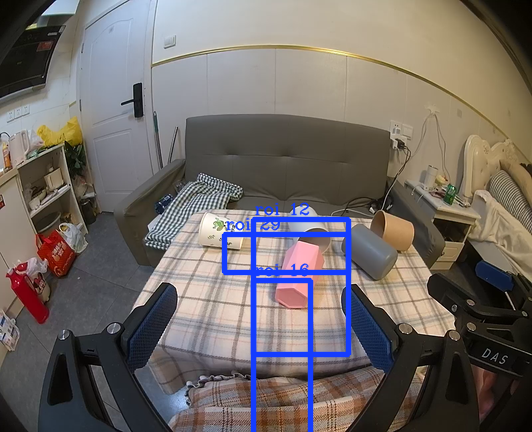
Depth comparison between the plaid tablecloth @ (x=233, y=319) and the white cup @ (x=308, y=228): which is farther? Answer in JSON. {"estimate": "white cup"}
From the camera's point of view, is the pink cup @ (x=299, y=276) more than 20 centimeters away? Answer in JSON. {"estimate": true}
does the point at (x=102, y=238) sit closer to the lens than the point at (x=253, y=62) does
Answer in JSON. {"estimate": false}
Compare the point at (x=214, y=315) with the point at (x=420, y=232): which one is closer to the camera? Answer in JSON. {"estimate": "point at (x=214, y=315)"}
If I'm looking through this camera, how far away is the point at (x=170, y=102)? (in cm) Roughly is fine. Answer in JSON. {"estimate_cm": 103}
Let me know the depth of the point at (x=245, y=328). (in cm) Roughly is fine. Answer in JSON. {"estimate_cm": 26}
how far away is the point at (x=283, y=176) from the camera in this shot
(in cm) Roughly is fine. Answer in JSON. {"estimate_cm": 105}
